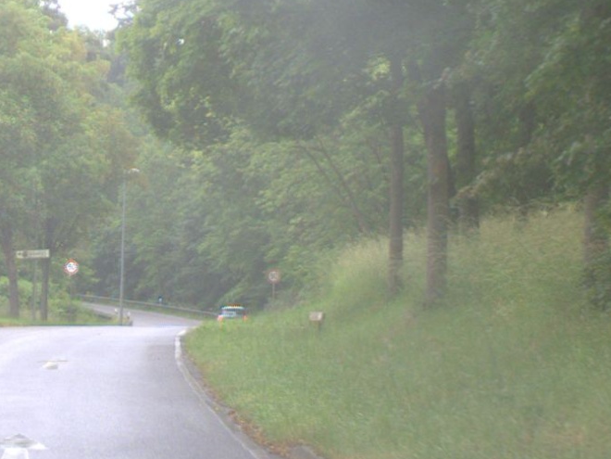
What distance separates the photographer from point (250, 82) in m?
59.7

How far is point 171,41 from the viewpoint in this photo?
60.1 meters

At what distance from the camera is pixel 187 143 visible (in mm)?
62117

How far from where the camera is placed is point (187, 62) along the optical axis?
200ft

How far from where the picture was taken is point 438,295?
4302cm

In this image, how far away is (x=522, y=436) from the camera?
741 inches

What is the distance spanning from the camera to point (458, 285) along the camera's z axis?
42.4 metres

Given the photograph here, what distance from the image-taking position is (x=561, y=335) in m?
33.3

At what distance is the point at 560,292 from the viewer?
31586 millimetres
